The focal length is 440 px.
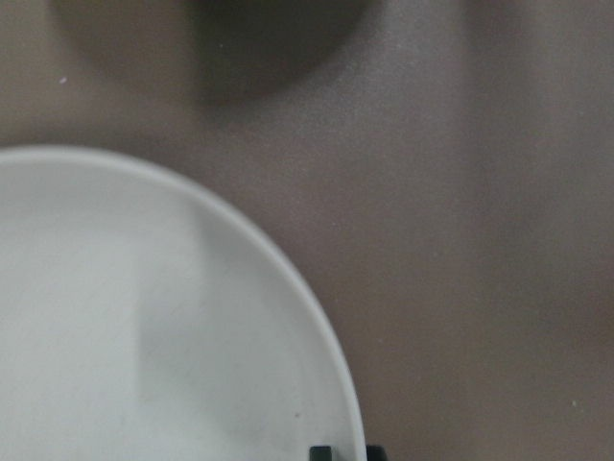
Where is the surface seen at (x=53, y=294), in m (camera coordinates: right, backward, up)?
(-0.096, -0.167, -0.025)

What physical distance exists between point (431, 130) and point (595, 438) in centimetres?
12.7

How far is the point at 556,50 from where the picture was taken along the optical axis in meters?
0.169

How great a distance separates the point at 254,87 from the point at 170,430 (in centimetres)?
13.4

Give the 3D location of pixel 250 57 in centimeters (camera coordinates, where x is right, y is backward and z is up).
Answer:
(-2.2, -17.3, 6.7)

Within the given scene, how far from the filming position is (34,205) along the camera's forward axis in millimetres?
159

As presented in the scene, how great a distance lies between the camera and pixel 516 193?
166 mm

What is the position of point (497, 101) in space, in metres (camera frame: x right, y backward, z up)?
(0.072, -0.169, 0.049)

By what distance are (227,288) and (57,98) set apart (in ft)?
0.332

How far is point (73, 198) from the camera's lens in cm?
15.9

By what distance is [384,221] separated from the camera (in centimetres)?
16.7

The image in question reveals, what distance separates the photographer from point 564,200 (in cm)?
16.6

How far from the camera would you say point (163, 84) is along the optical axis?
0.568 ft

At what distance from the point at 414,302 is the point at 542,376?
2.09 inches

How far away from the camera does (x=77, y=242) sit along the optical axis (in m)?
0.164

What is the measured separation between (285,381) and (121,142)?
111 millimetres

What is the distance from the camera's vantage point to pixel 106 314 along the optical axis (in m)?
0.167
